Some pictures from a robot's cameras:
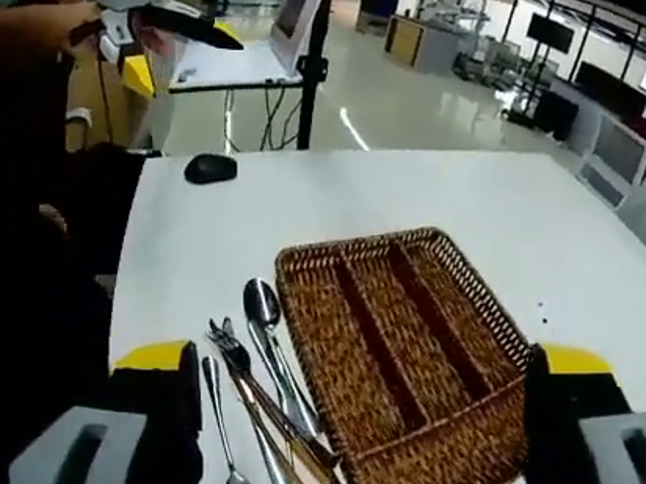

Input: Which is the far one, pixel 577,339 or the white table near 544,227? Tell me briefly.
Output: That's the white table near 544,227.
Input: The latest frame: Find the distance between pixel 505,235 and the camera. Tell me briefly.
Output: 57.4 centimetres from the camera.
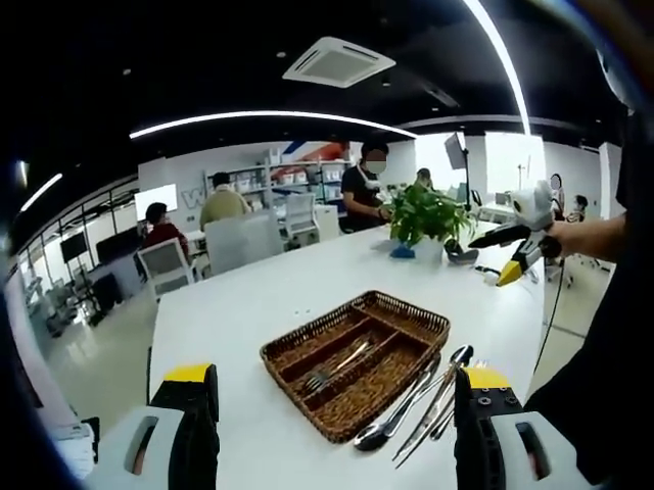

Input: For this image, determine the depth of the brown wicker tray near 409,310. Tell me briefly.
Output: 51.8 centimetres.
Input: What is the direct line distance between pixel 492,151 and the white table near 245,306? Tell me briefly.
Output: roughly 565.6 centimetres
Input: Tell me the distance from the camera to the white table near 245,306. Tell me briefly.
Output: I'd say 66.2 centimetres.
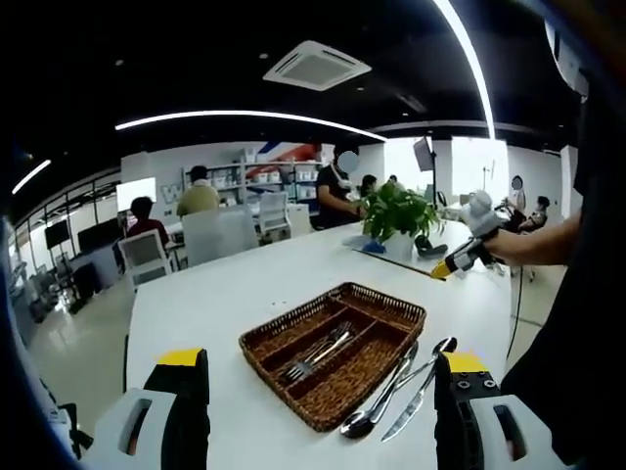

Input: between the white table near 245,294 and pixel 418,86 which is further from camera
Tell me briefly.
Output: Probably pixel 418,86.
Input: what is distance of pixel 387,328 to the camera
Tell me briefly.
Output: 40.4 centimetres or so.
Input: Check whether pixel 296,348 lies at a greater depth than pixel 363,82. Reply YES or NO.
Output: NO
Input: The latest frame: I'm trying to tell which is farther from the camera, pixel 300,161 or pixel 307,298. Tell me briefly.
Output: The more distant is pixel 300,161.
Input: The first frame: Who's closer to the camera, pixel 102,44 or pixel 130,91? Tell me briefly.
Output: Pixel 102,44, it seems.
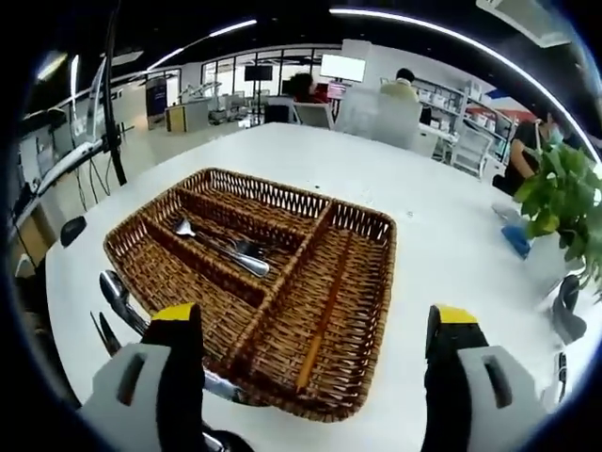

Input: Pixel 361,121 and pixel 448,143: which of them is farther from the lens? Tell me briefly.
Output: Probably pixel 448,143.
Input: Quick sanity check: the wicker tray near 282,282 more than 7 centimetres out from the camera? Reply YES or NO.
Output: YES
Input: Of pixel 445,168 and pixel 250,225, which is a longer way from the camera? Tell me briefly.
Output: Pixel 445,168, I'd say.
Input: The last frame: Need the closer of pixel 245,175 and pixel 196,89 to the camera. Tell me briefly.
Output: Should be pixel 245,175.
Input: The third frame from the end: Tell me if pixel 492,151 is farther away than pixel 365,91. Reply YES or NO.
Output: YES
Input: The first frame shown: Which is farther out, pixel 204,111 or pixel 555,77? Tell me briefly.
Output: I'd go with pixel 555,77.
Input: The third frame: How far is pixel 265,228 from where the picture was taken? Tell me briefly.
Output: The depth is 268.6 centimetres.
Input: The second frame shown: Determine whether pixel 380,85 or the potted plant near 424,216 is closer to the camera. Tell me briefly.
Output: Closer: the potted plant near 424,216
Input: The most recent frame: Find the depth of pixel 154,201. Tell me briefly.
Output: Pixel 154,201 sits about 24.8 centimetres away.
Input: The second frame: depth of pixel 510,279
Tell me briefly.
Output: Depth: 24.5 centimetres.
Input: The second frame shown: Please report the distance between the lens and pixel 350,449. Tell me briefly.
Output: Looks like 23.7 centimetres.
